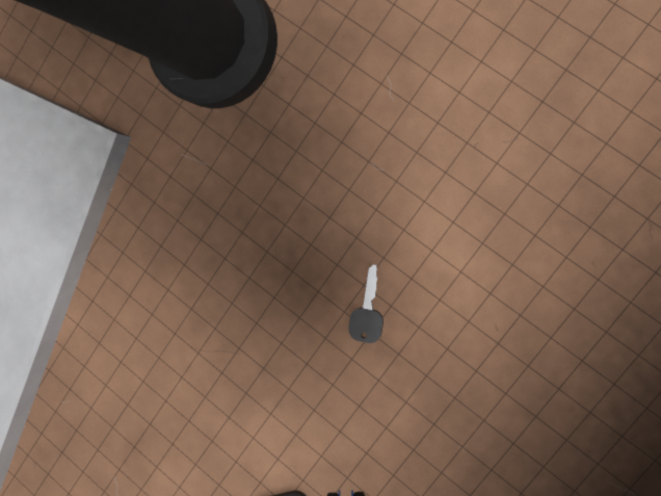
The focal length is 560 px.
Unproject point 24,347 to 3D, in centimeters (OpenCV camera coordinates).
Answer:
(-23.8, 7.8, 44.8)

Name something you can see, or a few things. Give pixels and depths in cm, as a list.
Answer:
- tray (12, 241): 44.7 cm
- key (367, 314): 37.4 cm

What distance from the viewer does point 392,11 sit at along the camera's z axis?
14.37 inches

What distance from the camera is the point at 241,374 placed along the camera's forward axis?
0.404 meters

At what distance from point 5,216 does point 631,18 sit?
1.510 feet

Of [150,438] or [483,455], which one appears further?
[150,438]

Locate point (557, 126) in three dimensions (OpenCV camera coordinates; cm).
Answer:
(13.9, -7.5, 34.1)

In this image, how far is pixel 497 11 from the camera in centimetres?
34.8

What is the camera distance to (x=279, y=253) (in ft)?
1.288

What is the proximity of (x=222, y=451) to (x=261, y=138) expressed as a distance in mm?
225

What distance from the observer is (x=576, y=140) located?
0.338 m

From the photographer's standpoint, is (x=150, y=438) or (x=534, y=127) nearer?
(x=534, y=127)

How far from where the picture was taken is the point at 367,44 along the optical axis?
370 mm

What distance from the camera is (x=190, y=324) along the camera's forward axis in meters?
0.413

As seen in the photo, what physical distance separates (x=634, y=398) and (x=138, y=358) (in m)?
0.339

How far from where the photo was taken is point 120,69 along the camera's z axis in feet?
1.376

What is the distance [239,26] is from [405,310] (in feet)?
0.697

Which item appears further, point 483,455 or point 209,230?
point 209,230
